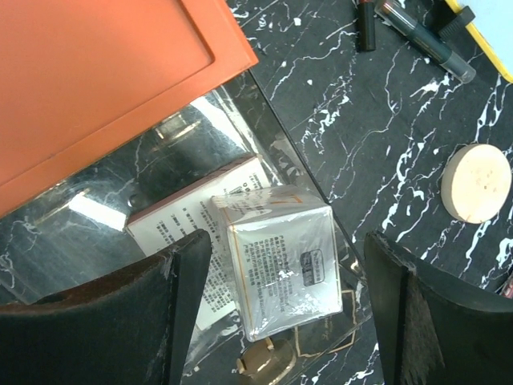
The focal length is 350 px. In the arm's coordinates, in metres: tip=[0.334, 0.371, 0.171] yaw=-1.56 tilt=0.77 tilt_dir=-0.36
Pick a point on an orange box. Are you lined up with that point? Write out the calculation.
Orange box: at (84, 68)
Spot straight below the gripper: (279, 232)
Error right in the image ≈ -0.070 m
Error up in the image ≈ 0.066 m
Image right, in the arm's axes = (cos(yaw), sin(yaw)) = (cos(-1.56), sin(-1.56)) = (0.011, -1.000)
Image up, in the arm's axes = (-sin(yaw), cos(yaw)) = (1.000, 0.011)
Move = error right · image right + error up · image up = -0.070 · (0.011, -1.000) + 0.066 · (1.000, 0.011) = (0.065, 0.071) m
Goal = tip + move = (0.334, 0.371) + (0.065, 0.071) = (0.399, 0.442) m
Length of the move = √(0.065² + 0.071²) = 0.096 m
Lined up (within 0.02 m)? 0.096 ≥ 0.02, so no
